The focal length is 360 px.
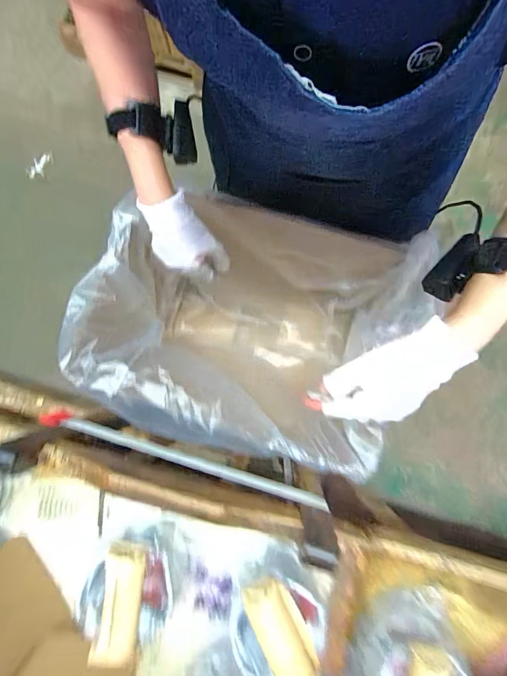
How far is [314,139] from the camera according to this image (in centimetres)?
37.8

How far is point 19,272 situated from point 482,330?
190.5 centimetres

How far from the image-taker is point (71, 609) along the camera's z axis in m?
0.419

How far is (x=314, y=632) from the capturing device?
1.168ft

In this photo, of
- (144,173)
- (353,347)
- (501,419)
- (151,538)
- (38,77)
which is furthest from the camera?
(38,77)

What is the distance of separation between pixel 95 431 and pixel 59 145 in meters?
1.717

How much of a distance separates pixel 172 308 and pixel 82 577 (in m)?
0.523

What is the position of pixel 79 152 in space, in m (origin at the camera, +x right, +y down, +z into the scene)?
(-0.830, -0.889, 1.665)

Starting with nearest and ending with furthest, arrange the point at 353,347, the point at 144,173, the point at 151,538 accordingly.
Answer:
the point at 151,538, the point at 144,173, the point at 353,347

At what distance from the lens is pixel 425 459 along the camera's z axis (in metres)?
1.221

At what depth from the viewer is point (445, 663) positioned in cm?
33.0

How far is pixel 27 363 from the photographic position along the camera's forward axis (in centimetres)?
168.8

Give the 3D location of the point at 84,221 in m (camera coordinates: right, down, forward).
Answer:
(-0.824, -0.572, 1.714)

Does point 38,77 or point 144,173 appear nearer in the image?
point 144,173

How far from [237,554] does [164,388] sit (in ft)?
0.757

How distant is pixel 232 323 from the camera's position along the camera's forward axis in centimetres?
85.4

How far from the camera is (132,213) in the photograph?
56.1 cm

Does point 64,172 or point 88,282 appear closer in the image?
point 88,282

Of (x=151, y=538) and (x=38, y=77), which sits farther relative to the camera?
(x=38, y=77)

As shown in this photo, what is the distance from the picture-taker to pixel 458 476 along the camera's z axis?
1208mm

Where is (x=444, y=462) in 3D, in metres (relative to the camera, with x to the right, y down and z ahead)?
(0.645, 0.417, 1.222)

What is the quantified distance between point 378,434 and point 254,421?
0.190 metres

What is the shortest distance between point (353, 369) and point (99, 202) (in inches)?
68.99
